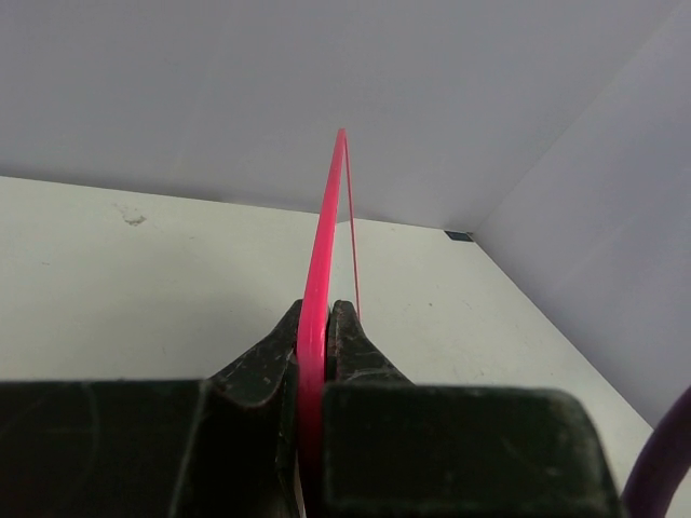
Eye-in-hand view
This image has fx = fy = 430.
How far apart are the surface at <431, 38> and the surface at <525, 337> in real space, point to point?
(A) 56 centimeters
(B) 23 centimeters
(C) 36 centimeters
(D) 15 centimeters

A

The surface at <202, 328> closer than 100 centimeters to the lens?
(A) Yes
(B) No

A

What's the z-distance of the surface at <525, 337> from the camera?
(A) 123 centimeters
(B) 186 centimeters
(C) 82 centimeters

C

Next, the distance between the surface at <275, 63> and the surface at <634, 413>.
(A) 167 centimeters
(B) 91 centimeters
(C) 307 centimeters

B

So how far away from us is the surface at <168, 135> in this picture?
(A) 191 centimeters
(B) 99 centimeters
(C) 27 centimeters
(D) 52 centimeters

D

